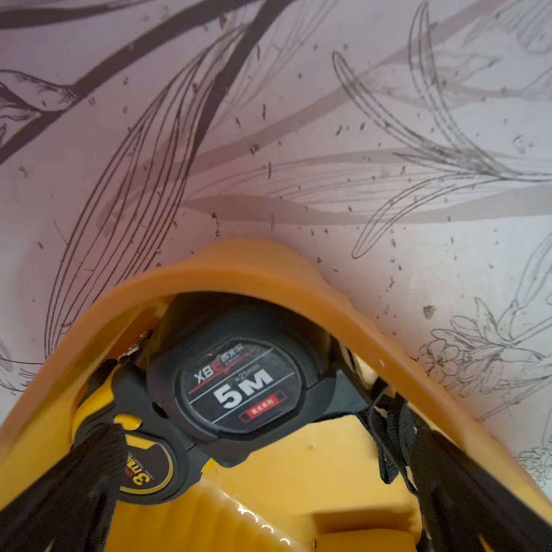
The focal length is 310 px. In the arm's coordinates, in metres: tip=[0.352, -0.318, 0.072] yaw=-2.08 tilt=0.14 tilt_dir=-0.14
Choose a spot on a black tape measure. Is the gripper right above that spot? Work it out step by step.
Black tape measure: at (234, 376)
Where the gripper would land: (275, 409)
Error right in the picture ≈ -0.013 m
Error up in the picture ≈ 0.013 m
Picture right, in the arm's axes = (cos(yaw), sin(yaw)) = (cos(-2.08), sin(-2.08)) = (-0.487, -0.873)
Picture up, in the arm's axes = (-sin(yaw), cos(yaw)) = (0.873, -0.487)
Move = error right · picture right + error up · picture up = -0.013 · (-0.487, -0.873) + 0.013 · (0.873, -0.487) = (0.018, 0.005) m
Goal = tip + move = (0.352, -0.318) + (0.018, 0.005) = (0.370, -0.313) m
Distance to move = √(0.018² + 0.005²) = 0.019 m
Lined up (within 0.02 m)? 0.019 < 0.02, so yes
